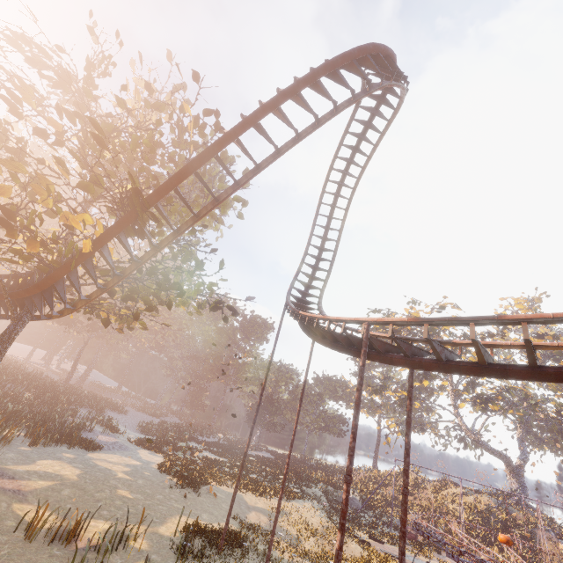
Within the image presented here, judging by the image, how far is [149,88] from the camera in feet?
40.8

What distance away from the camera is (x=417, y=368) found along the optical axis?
777 centimetres

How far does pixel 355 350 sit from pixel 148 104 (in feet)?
44.2

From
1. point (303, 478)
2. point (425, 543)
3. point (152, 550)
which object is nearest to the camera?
point (152, 550)

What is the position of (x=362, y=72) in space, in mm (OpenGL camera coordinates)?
(2988, 7671, -10336)

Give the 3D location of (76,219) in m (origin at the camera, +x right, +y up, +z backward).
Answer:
(-6.52, 1.98, -8.97)

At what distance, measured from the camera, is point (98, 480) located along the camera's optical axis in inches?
624

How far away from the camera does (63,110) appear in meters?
9.91

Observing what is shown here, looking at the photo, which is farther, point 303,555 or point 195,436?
point 195,436

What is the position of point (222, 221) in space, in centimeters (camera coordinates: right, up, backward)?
(-353, 359, -1675)

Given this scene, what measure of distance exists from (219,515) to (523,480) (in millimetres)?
43272

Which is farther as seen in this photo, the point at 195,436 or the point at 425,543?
the point at 195,436

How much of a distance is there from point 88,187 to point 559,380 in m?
13.9

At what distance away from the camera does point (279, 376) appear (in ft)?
241

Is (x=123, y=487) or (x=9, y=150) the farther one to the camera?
(x=123, y=487)

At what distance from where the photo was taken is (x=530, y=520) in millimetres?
31625

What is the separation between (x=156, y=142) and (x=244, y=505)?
23.2 metres

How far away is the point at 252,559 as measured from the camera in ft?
40.1

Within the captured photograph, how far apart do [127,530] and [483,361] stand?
49.9 ft

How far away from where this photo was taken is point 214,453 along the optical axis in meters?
33.7

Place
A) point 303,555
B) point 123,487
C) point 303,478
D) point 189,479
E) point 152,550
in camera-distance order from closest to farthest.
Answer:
point 152,550, point 303,555, point 123,487, point 189,479, point 303,478

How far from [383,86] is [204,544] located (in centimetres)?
1984

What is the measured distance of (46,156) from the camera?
130 feet
